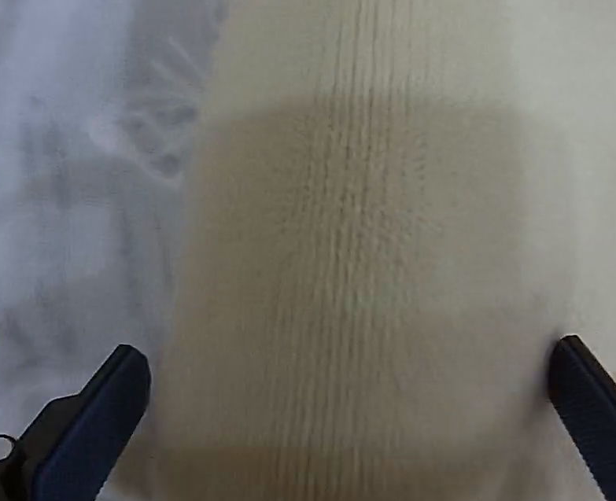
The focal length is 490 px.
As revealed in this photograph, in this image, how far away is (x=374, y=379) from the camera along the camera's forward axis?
0.301ft

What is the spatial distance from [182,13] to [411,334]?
0.386 ft

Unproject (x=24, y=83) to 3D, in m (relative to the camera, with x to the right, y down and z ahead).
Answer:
(-0.083, -0.046, 0.118)

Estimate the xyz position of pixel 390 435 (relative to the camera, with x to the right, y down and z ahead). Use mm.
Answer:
(16, 38, 93)

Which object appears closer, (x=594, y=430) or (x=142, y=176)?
(x=594, y=430)

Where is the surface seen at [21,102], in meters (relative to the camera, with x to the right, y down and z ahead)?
(-0.083, -0.040, 0.118)

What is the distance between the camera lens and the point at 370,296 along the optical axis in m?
0.092

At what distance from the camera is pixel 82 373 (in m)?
0.125

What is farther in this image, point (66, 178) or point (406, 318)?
point (66, 178)

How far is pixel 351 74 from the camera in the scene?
9.4 cm

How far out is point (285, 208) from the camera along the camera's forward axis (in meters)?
0.095

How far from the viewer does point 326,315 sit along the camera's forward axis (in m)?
0.091

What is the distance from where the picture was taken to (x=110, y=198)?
0.129 m

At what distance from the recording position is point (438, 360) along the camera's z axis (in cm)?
9.6

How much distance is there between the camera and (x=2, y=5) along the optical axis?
113 mm

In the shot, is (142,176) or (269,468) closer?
(269,468)

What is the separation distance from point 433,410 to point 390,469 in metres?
0.015

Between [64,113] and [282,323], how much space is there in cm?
8.9

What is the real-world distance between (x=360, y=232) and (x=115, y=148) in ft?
0.262

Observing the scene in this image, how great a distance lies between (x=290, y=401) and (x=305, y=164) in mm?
46
